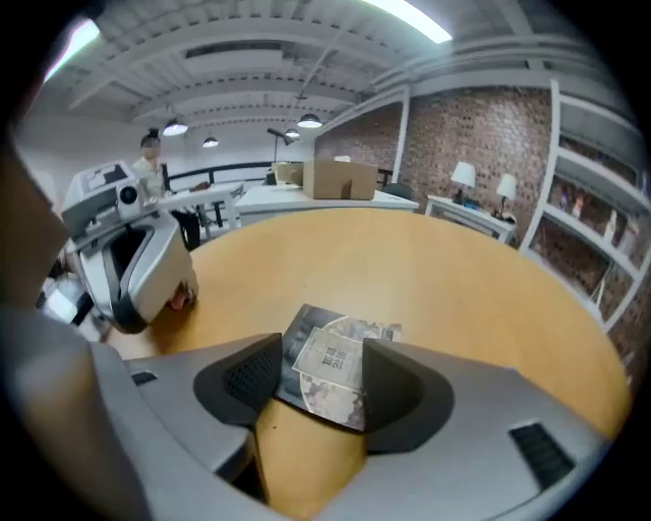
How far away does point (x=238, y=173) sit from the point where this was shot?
3961 mm
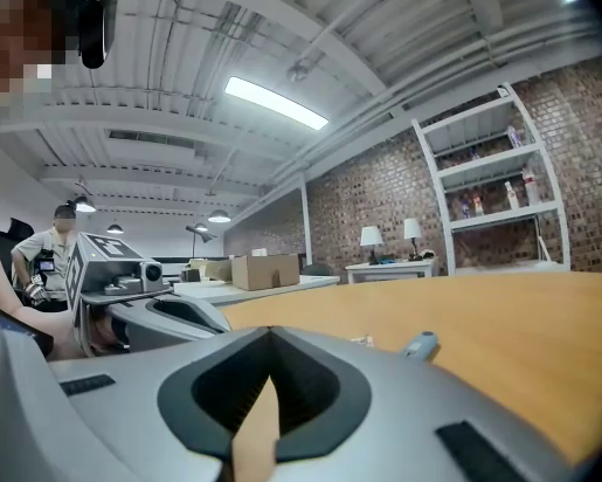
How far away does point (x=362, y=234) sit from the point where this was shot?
1717 mm
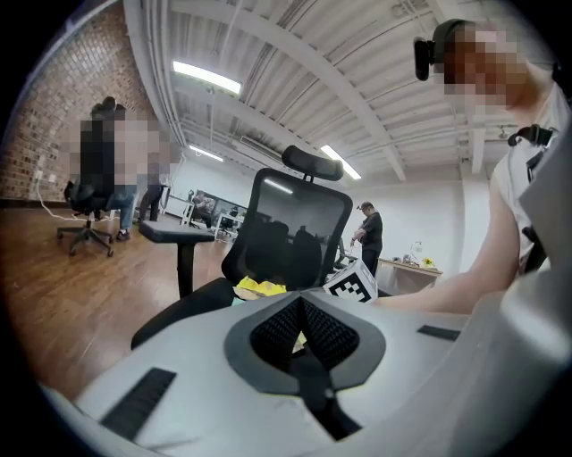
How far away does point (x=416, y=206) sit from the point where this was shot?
2596 mm
